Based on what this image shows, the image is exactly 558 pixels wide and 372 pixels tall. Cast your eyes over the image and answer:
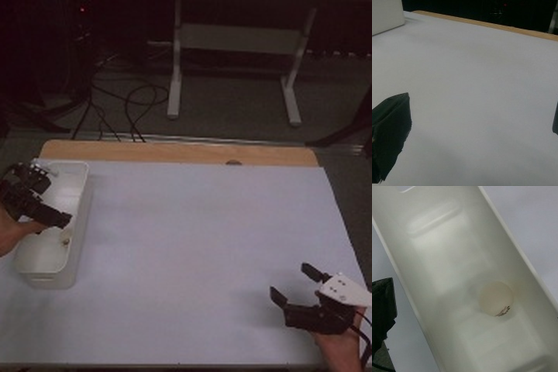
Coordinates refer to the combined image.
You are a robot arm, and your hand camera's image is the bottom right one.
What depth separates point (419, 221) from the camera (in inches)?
9.33

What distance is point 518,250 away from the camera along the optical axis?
0.420ft

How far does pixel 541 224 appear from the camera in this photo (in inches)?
8.74

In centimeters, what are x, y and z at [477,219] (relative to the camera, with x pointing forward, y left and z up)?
(23.2, -1.7, 8.2)

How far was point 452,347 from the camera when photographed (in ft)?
0.679

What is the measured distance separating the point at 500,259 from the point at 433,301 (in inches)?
4.00

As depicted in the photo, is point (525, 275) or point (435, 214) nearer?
point (525, 275)

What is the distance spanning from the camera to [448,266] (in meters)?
0.226

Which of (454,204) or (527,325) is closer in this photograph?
(527,325)

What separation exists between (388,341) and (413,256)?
0.119m

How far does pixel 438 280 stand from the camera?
0.737 ft

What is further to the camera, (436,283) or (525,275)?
(436,283)

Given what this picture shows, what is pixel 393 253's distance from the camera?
0.498ft

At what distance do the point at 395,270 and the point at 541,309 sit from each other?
0.130 m

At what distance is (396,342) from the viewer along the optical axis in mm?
221

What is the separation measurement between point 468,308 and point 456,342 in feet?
0.150

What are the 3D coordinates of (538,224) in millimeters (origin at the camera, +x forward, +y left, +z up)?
(222, -97, 72)
